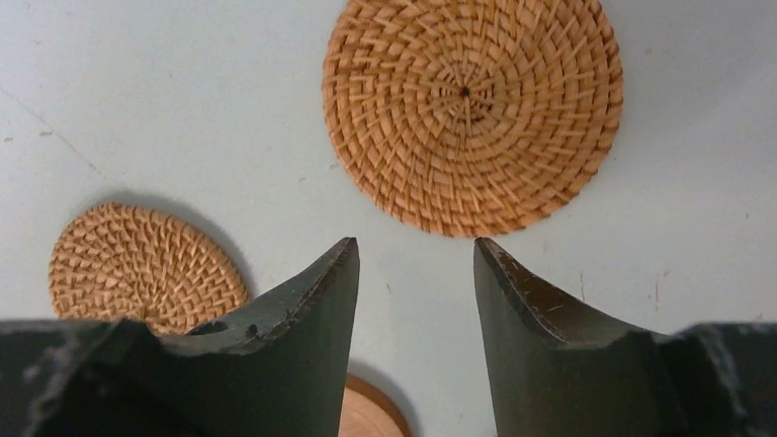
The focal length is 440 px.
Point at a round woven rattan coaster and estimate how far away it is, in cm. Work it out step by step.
Location: (472, 91)
Edges: (322, 94), (623, 94)
Size in the image = 623 - 322 = 301 px
Real size ~ 11.0 cm
Distance = focal length * real size / size in the image = 440 * 11.0 / 301 = 16.1 cm
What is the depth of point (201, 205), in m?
0.187
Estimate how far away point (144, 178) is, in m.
0.187
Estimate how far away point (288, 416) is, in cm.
6.9
